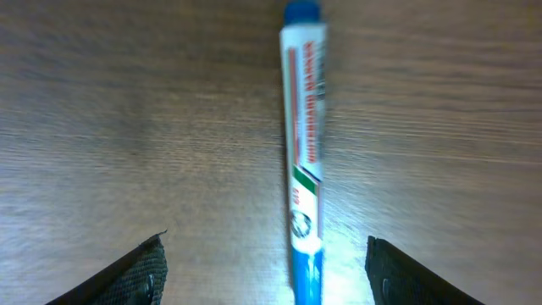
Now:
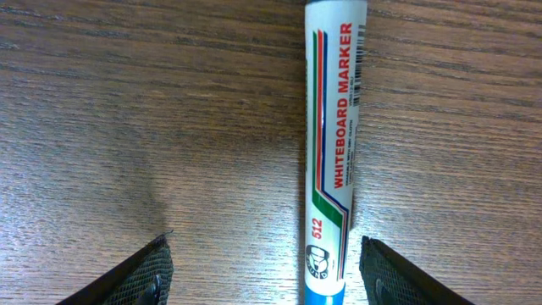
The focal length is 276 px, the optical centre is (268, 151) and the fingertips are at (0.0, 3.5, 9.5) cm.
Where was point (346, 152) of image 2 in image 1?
[315, 135]
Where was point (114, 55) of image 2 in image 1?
[138, 69]
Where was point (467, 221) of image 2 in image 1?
[422, 194]
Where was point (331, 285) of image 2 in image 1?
[312, 244]
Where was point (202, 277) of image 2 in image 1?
[207, 246]
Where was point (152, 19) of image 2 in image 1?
[164, 42]
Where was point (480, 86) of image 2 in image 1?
[419, 85]
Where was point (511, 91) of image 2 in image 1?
[442, 88]
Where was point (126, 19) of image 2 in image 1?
[142, 42]
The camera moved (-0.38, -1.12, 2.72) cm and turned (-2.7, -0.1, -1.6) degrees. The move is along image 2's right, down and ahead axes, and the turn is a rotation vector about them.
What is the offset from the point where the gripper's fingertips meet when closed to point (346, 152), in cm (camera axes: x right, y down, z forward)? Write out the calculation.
Match in image 1: (315, 135)
Lens distortion: small
Corrected for the turn = (315, 135) rotated by (2.7, 0.1, 1.6) degrees = (316, 123)
Shift in x = 316 - 346 = -30 px
Pixels from centre = 316 - 268 = 48 px
Depth = (focal length · move right - pixels from centre · move ahead) / shift = (276 · (-0.38) - 48 · 2.72) / (-30) = (-104.88 - 130.56) / (-30) = -235.44 / (-30) = 7.8 cm
Right of the camera = (x - centre x) · depth / focal length = (346 - 268) · 7.8 / 276 = 2.2 cm
Down from the camera = (y - centre y) · depth / focal length = (152 - 151) · 7.8 / 276 = 0.0 cm
Offset = (right, down, depth) - fingertips = (2.2, 0.0, 7.8) - (0.0, 3.5, 9.5) = (2.2, -3.5, -1.7) cm
Between the fingers? no
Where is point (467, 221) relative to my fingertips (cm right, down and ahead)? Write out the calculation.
Match in image 1: (422, 194)
Lens distortion: small
Corrected for the turn = (422, 194) rotated by (2.7, 0.1, 1.6) degrees = (421, 185)
Shift in x = 421 - 467 = -46 px
Pixels from centre = 421 - 268 = 153 px
Depth = (focal length · move right - pixels from centre · move ahead) / shift = (276 · (-0.38) - 153 · 2.72) / (-46) = (-104.88 - 416.16) / (-46) = -521.04 / (-46) = 11.3 cm
Right of the camera = (x - centre x) · depth / focal length = (467 - 268) · 11.3 / 276 = 8.1 cm
Down from the camera = (y - centre y) · depth / focal length = (221 - 151) · 11.3 / 276 = 2.9 cm
Offset = (right, down, depth) - fingertips = (8.1, 2.9, 11.3) - (0.0, 3.5, 9.5) = (8.1, -0.6, 1.8) cm
Between the fingers? no
